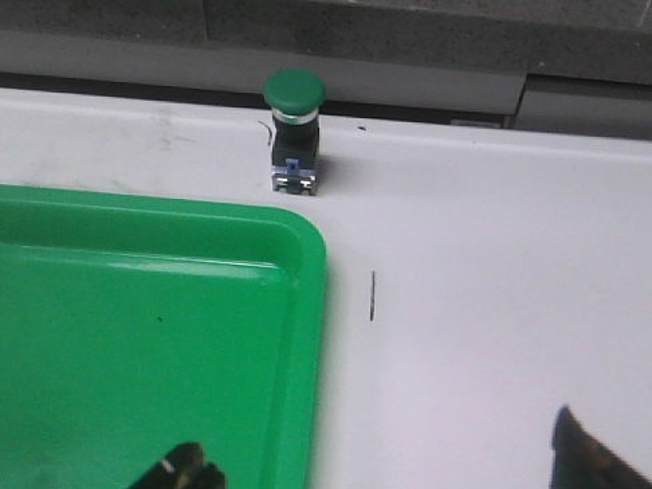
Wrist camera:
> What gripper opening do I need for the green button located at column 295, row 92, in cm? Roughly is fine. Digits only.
4
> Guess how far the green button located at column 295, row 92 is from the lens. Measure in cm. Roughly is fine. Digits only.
40
